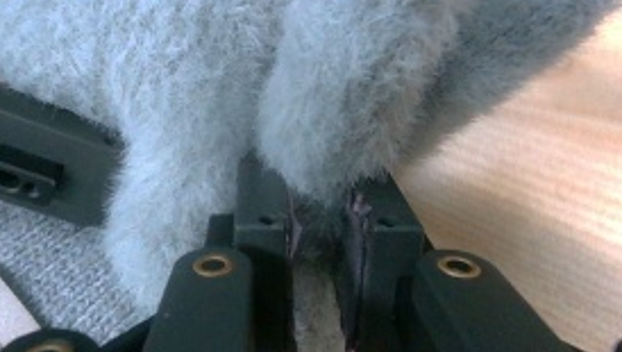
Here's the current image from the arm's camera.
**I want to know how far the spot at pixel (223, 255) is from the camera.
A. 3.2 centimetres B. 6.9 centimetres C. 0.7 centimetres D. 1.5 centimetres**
B

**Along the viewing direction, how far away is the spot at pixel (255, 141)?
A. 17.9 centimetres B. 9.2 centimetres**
B

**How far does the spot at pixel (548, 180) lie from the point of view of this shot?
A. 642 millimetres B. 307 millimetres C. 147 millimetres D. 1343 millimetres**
C

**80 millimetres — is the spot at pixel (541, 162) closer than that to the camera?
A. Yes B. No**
B

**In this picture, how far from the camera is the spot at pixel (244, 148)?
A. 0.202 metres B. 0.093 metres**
B

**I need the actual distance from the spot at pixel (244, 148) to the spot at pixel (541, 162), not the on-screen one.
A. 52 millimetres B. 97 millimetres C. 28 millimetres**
B

